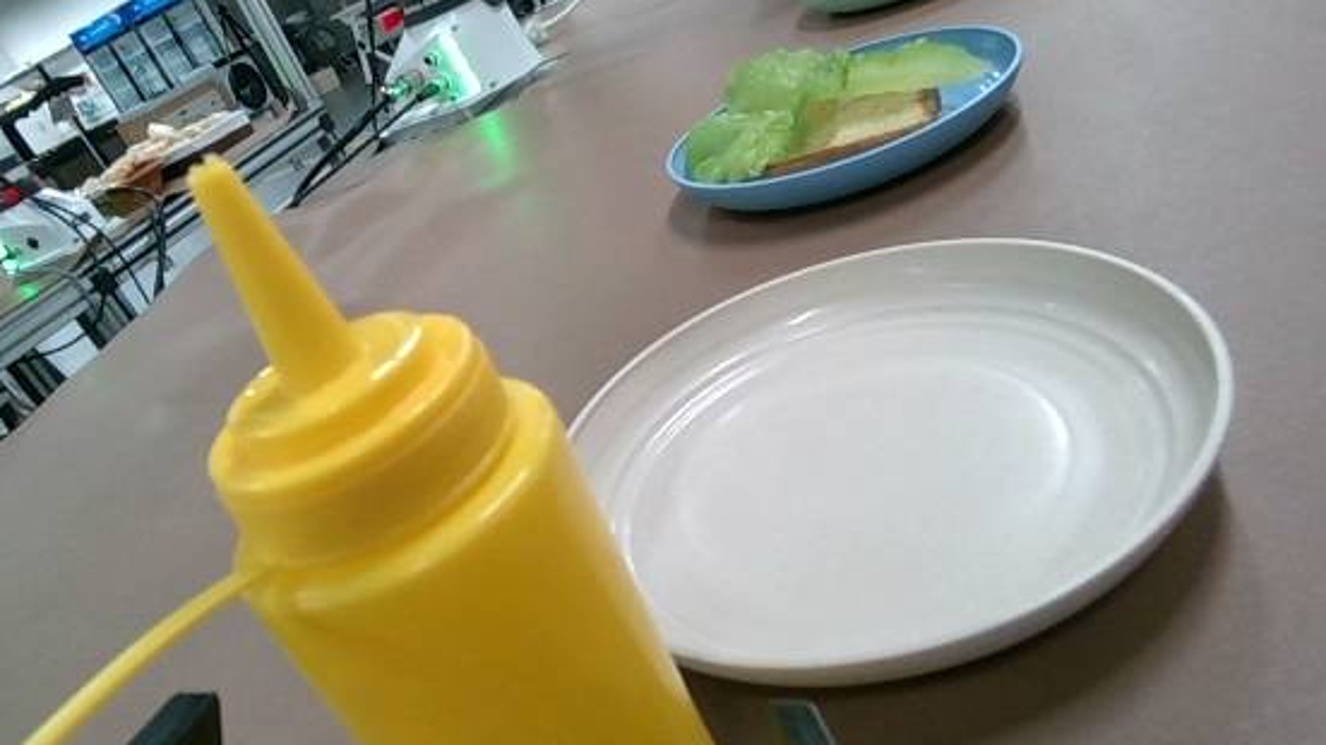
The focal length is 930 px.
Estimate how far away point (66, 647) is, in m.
0.418
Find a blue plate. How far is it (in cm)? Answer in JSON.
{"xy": [971, 102], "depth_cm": 43.7}
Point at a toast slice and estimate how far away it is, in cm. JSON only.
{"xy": [870, 121], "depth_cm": 49.0}
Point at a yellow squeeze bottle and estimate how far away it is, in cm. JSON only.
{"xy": [426, 549], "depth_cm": 10.4}
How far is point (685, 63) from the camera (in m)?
0.865
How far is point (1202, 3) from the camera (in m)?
0.488
